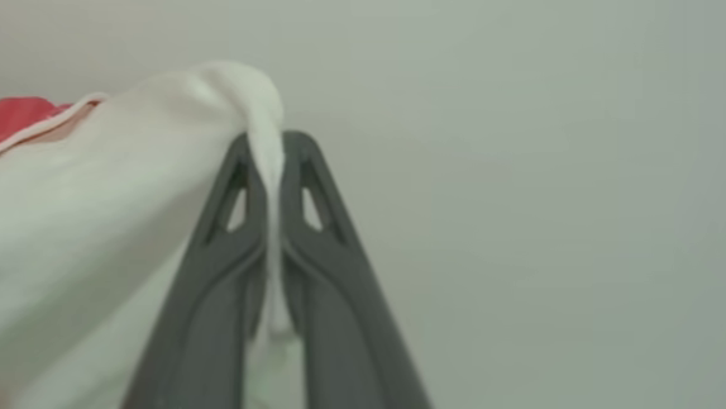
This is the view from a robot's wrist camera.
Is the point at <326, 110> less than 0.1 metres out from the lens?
no
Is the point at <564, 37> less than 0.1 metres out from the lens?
no
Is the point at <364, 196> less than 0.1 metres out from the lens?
no
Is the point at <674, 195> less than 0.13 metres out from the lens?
no
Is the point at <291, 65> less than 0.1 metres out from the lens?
no
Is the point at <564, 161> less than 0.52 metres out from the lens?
yes
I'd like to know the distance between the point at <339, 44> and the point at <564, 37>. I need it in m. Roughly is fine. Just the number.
0.09
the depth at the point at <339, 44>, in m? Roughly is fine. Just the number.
0.26
